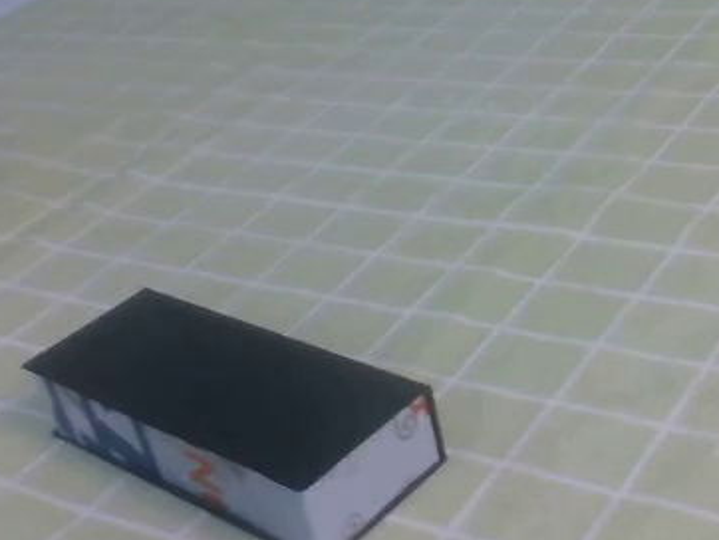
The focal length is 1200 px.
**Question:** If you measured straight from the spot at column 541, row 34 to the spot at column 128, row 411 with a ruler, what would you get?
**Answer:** ~458 mm

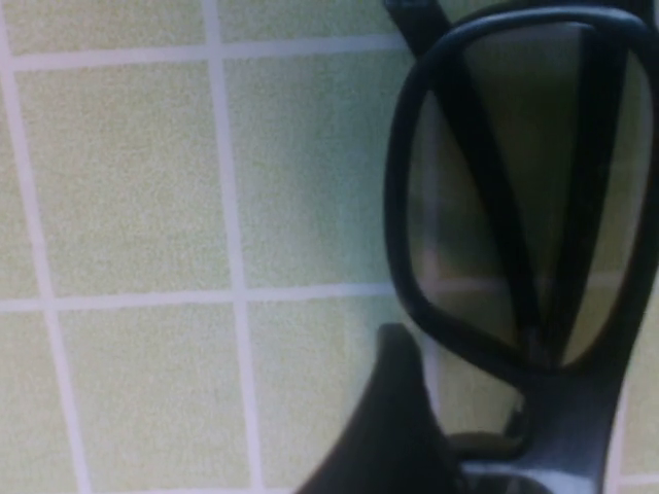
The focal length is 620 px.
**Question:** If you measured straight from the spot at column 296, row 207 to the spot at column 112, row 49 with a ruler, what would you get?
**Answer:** ~44 mm

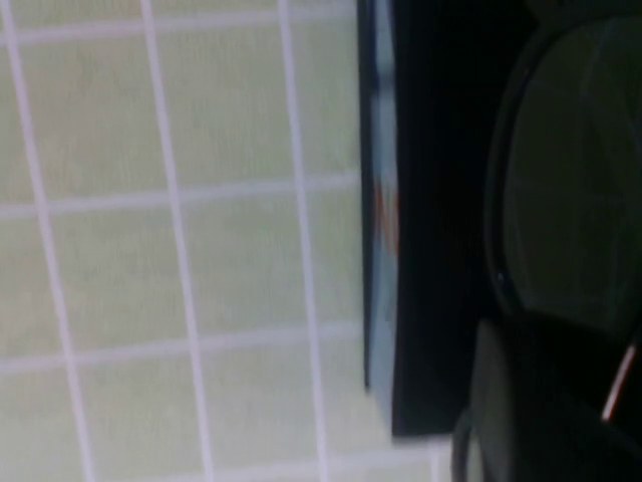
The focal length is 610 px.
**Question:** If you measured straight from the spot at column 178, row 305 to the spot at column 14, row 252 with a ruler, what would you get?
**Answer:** ~51 mm

